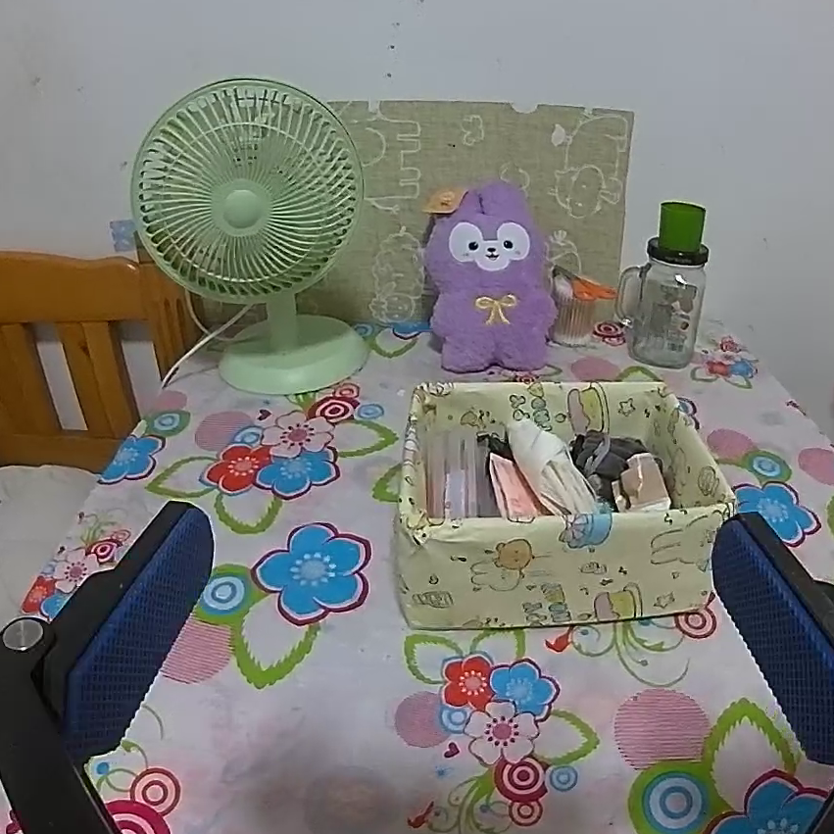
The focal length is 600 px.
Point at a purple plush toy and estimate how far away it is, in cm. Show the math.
Location: (489, 277)
Opposite edges: (431, 284), (546, 274)
Size in the image = √((546 − 431)² + (284 − 274)²) = 115 px
True size ≈ 13.0 cm
Distance from the camera = focal length × true size ÷ size in the image = 600 × 13.0 ÷ 115 = 67.8 cm
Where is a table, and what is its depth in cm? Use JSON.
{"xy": [354, 776], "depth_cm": 25.3}
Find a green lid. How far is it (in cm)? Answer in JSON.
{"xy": [682, 227], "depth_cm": 62.2}
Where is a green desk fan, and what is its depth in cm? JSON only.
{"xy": [256, 248], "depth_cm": 51.2}
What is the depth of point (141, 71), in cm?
62.8
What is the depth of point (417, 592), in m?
0.32
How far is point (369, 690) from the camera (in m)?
0.31
